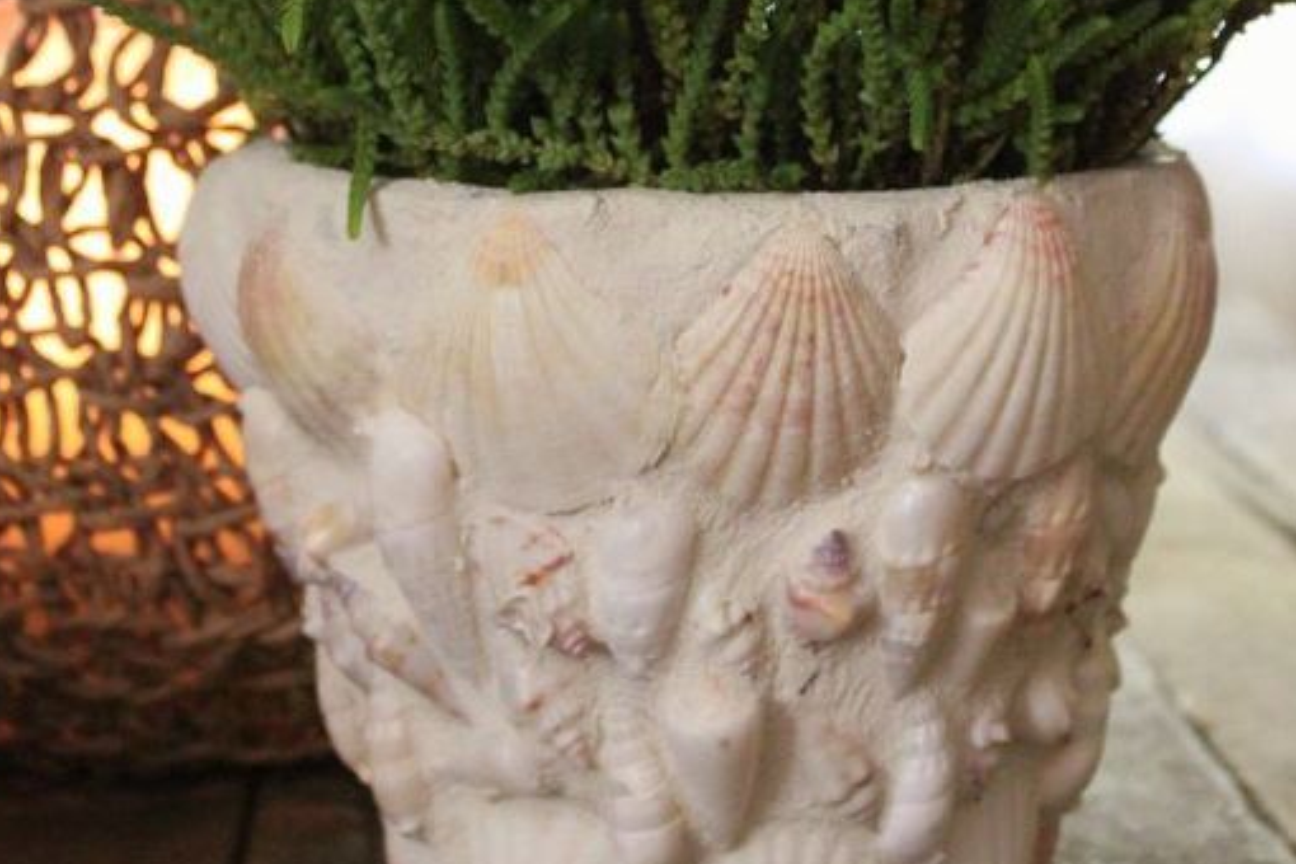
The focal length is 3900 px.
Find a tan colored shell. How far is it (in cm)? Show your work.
Location: (786, 374)
Edge pixels: (745, 501), (829, 237)
Span in pixels = √((829 - 745)² + (501 - 237)²) = 277 px
Actual span ≈ 4.3 cm
Distance from the camera = focal length × actual span / span in pixels = 3900 × 4.3 / 277 = 60.5 cm
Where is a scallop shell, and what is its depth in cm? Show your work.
Location: (542, 377)
Edge pixels: (494, 222), (580, 506)
Span in pixels = √((580 - 494)² + (506 - 222)²) = 297 px
Actual span ≈ 4.6 cm
Distance from the camera = focal length × actual span / span in pixels = 3900 × 4.6 / 297 = 60.4 cm
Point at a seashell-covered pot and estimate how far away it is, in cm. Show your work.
Location: (710, 555)
Edge pixels: (252, 471), (1121, 616)
Span in pixels = √((1121 - 252)² + (616 - 471)²) = 881 px
Actual span ≈ 14.1 cm
Distance from the camera = focal length × actual span / span in pixels = 3900 × 14.1 / 881 = 62.4 cm
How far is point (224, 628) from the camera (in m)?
0.738
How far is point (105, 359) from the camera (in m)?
0.728
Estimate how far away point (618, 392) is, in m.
0.604
